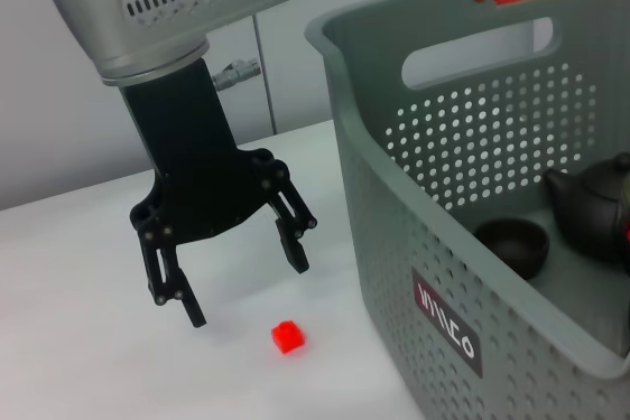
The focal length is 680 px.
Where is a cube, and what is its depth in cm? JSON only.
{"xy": [288, 337], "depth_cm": 42.7}
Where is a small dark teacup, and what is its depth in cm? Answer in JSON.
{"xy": [510, 242], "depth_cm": 46.4}
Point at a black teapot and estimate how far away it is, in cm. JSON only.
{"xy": [603, 190], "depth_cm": 44.6}
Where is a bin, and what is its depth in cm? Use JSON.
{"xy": [470, 217], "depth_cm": 49.2}
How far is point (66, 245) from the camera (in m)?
0.575
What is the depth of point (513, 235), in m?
0.467
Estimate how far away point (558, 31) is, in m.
0.454
